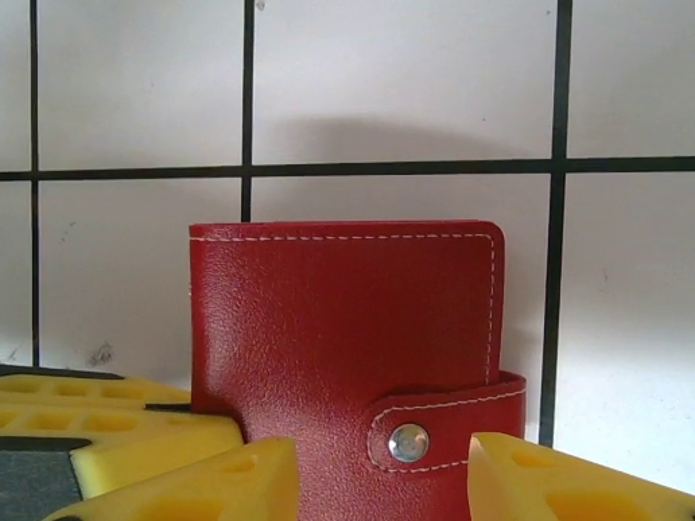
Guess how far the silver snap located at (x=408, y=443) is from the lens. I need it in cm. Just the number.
12.4
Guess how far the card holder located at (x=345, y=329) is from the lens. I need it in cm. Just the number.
12.5
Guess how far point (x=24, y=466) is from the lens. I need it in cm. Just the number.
10.0
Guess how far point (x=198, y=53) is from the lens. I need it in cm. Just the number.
18.7
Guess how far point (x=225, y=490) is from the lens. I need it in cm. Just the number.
7.1
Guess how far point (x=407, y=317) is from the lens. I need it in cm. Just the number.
12.5
